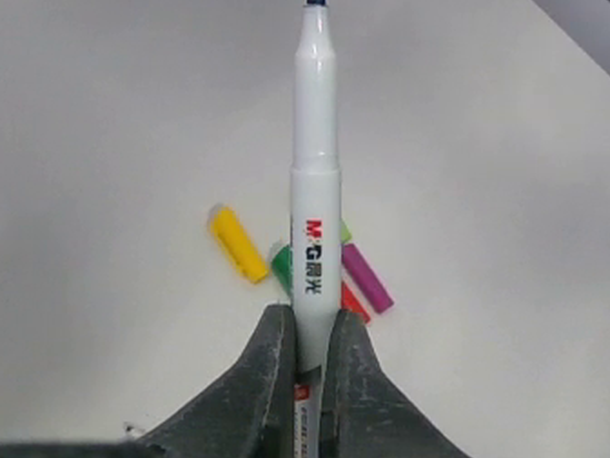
| which farther the blue-tipped pen at (316, 149) vs point (422, 268) | point (422, 268) |
| point (304, 88) distance from lens | 13 cm |
| lens-to-point (202, 220) distance | 37 cm |
| depth at point (550, 415) | 40 cm |
